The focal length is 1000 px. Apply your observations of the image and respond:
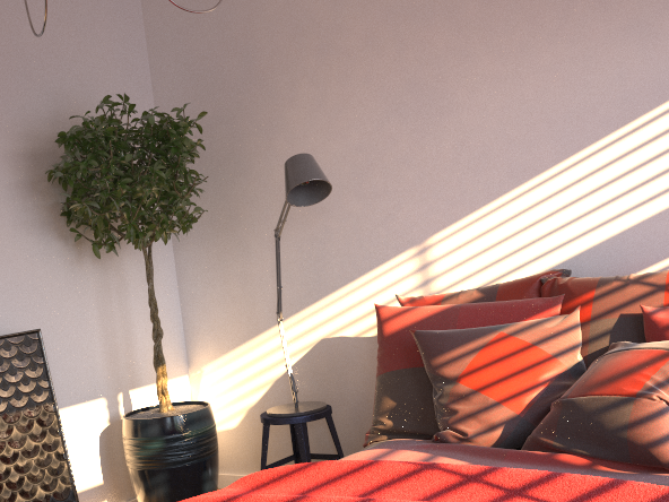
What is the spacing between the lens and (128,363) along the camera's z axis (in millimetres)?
4975

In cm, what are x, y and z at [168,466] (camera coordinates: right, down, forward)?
(-75, 97, 445)

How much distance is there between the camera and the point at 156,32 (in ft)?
17.2

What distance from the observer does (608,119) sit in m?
3.95

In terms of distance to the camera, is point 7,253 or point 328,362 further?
point 328,362

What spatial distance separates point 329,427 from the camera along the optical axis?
183 inches

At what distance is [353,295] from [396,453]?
1560 mm

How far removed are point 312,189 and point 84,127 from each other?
1.10m

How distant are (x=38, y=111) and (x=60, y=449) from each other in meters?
1.57

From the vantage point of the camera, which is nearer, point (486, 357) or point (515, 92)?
point (486, 357)

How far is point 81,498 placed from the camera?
15.3 feet

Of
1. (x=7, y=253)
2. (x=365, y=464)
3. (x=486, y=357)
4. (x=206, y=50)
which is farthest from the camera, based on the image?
(x=206, y=50)

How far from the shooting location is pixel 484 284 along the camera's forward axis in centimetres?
431

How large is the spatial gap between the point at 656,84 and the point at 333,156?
149cm

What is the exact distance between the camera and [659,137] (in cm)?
384

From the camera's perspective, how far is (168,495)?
4.47 m

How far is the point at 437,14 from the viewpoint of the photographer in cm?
433

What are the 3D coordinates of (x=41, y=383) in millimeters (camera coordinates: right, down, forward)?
(-1273, 576, 4294)

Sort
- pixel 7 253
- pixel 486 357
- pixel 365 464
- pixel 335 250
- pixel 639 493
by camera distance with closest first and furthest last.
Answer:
pixel 639 493, pixel 365 464, pixel 486 357, pixel 7 253, pixel 335 250

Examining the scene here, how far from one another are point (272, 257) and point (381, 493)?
246cm

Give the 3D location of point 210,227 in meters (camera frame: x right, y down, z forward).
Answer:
(-0.64, -0.12, 5.15)

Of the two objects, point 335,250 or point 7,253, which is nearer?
point 7,253

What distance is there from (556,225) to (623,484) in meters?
1.89
